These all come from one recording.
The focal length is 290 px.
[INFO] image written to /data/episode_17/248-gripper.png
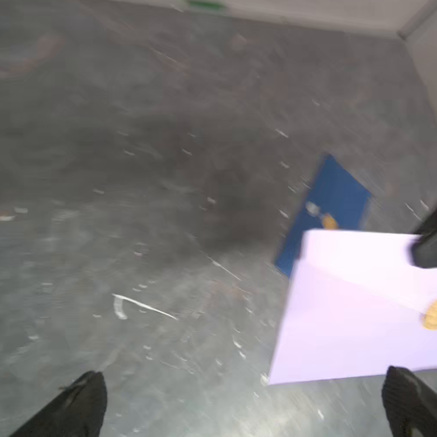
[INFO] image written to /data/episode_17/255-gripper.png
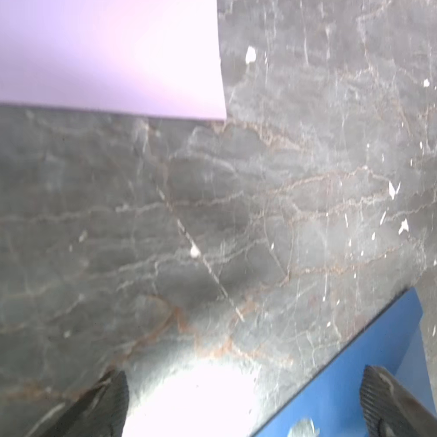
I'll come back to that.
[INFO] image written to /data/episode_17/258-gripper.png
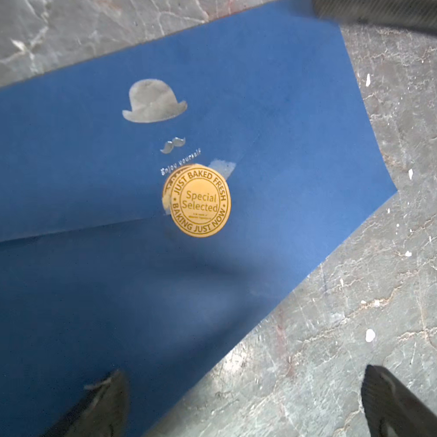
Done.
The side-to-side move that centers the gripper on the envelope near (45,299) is 6.0 cm left.
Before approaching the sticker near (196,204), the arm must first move 1.9 cm left and 4.4 cm up.
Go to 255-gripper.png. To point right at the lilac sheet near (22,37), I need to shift 6.2 cm left and 9.5 cm up.
